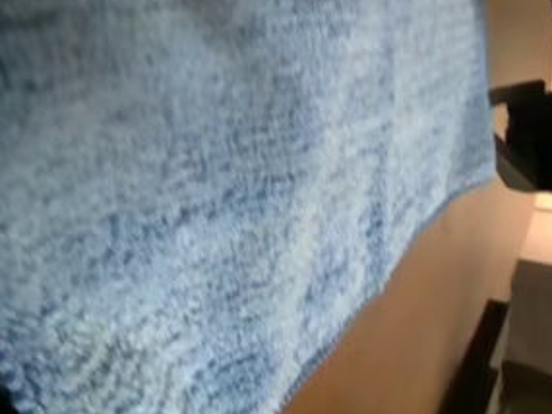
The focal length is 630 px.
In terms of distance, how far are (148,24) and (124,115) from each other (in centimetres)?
1.5

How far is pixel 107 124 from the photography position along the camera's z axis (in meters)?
0.101

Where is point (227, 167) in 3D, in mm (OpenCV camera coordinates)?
(-9, -8, 132)

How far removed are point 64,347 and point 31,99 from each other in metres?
0.039

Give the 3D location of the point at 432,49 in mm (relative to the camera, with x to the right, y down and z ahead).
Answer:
(62, -63, 244)

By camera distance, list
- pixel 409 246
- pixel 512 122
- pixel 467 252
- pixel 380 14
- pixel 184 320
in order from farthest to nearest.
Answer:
pixel 467 252, pixel 512 122, pixel 409 246, pixel 380 14, pixel 184 320

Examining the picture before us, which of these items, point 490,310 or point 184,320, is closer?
point 184,320

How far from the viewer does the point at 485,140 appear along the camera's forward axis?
1.097 ft

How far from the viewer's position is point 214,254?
13.2cm

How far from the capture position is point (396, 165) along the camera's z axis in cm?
22.5

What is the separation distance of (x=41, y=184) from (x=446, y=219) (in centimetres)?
27.5

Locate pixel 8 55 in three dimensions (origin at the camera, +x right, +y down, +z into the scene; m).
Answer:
(-0.032, -0.019, 0.082)

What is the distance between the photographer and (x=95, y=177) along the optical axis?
0.331ft

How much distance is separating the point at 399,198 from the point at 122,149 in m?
0.150

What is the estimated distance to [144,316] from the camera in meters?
0.116

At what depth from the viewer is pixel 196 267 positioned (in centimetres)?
12.8

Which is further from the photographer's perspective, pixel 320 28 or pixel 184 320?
pixel 320 28

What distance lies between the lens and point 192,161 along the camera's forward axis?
123 mm

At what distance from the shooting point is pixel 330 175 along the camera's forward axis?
0.171m

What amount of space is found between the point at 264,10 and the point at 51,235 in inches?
2.59

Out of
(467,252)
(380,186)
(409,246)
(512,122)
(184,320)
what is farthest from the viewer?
(467,252)

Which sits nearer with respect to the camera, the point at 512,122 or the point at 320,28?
the point at 320,28

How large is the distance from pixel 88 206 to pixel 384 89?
4.77 inches
